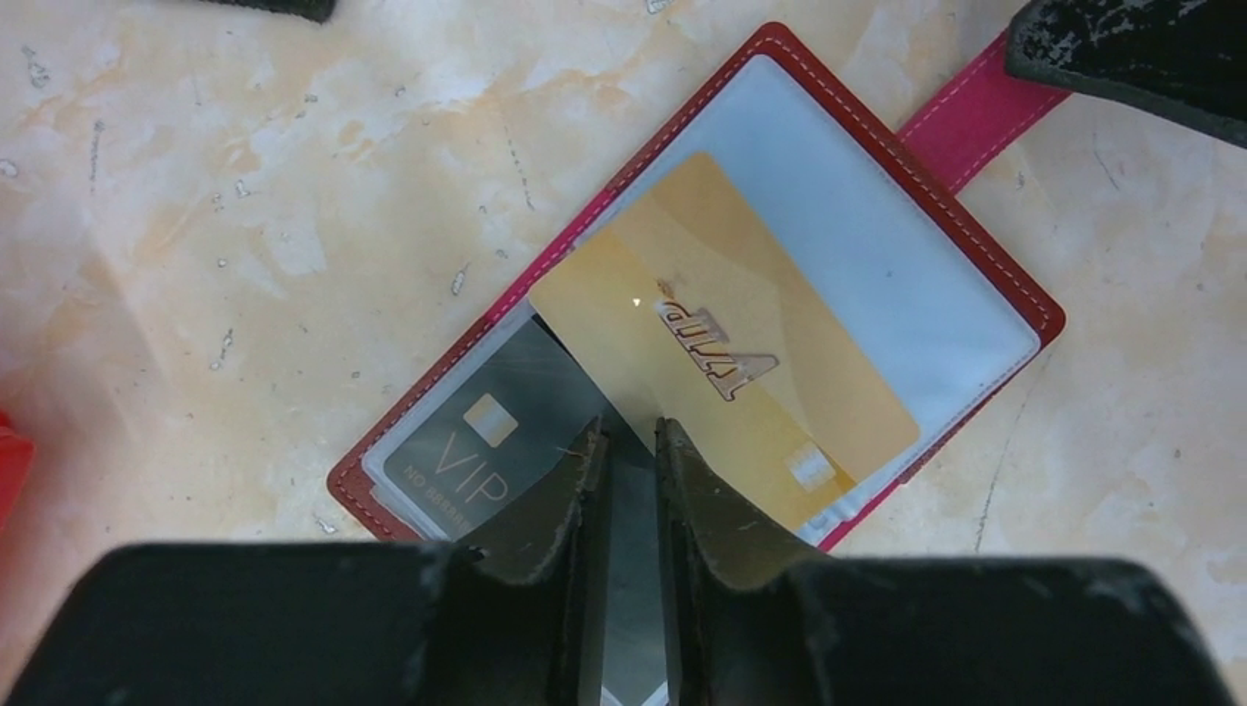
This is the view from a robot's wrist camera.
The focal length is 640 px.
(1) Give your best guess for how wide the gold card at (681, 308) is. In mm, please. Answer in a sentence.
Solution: A gripper closing on the gold card at (681, 308) needs an opening of about 53 mm.
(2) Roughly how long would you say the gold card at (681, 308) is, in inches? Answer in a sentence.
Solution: The length of the gold card at (681, 308) is about 3.3 in.
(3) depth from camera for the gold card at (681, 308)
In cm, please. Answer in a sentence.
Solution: The depth of the gold card at (681, 308) is 14.7 cm.
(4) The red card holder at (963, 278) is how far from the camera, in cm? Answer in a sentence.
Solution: The estimated depth of the red card holder at (963, 278) from the camera is 15.0 cm.
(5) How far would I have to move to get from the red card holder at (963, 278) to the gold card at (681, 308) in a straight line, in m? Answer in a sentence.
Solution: From the red card holder at (963, 278) to the gold card at (681, 308) it is 0.068 m.
